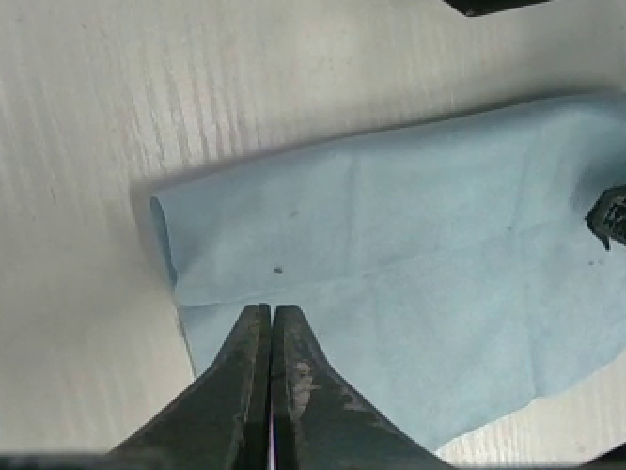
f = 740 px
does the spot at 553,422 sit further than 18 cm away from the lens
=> Yes
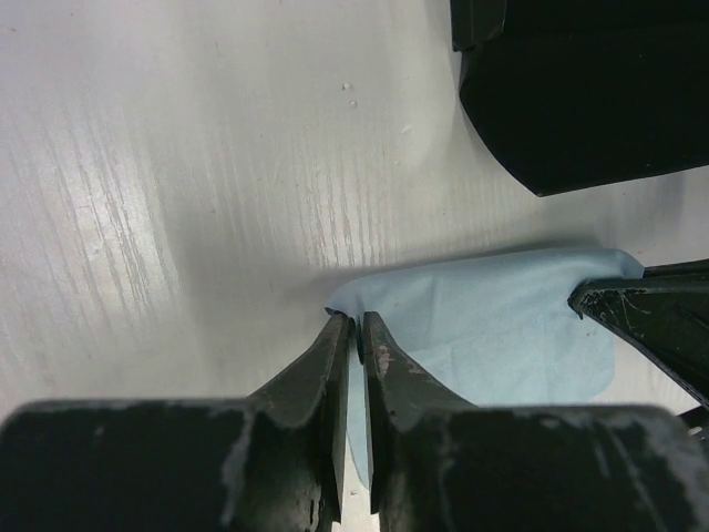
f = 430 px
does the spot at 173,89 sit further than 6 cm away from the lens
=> Yes
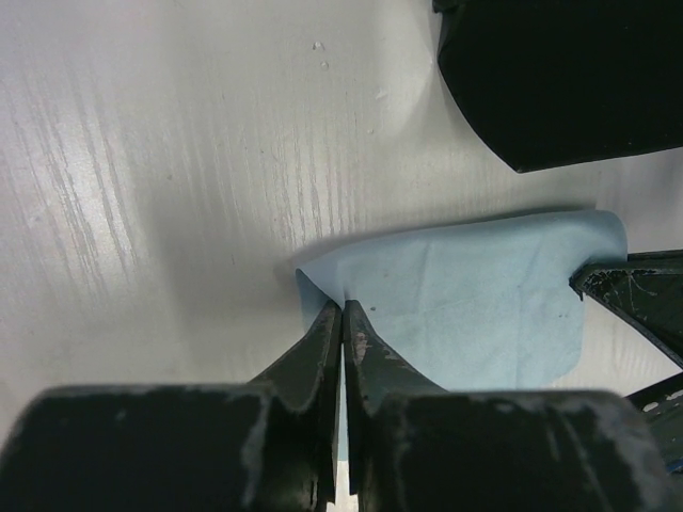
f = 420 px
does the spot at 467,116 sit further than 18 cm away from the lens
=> No
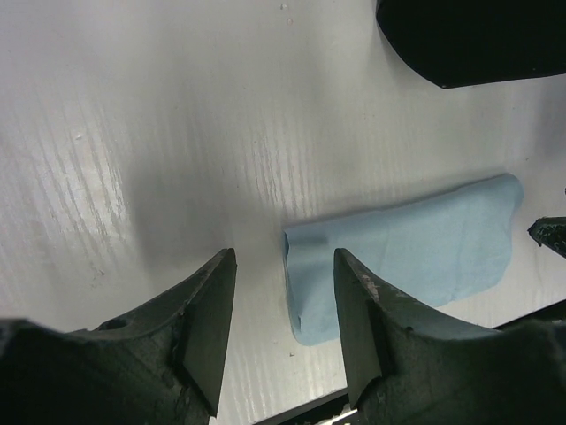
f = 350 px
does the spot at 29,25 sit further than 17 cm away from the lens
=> No
